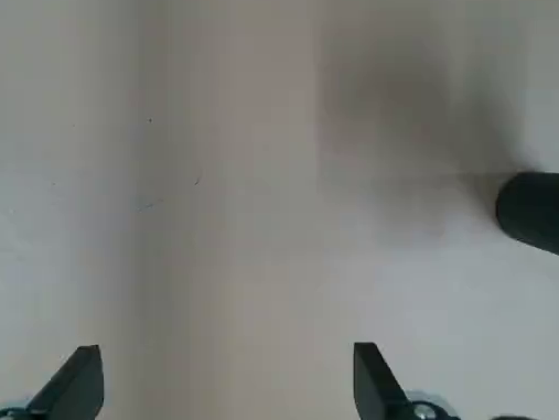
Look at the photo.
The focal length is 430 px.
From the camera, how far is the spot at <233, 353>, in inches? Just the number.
23.1
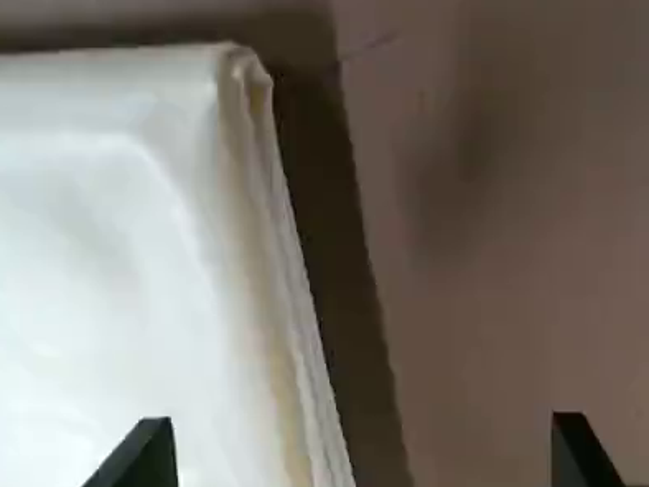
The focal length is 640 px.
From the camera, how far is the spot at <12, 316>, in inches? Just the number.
9.3
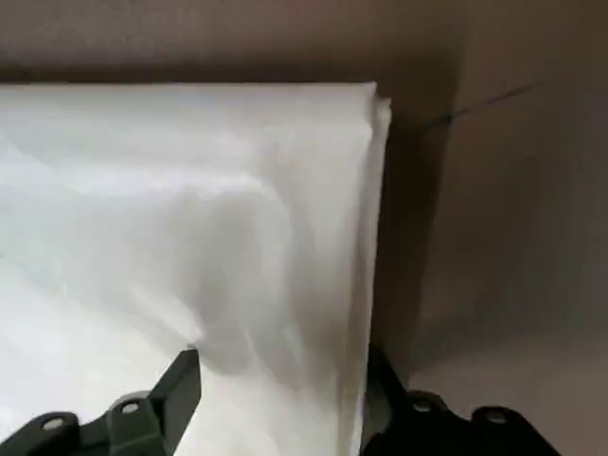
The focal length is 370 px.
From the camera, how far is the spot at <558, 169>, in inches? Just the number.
3.6
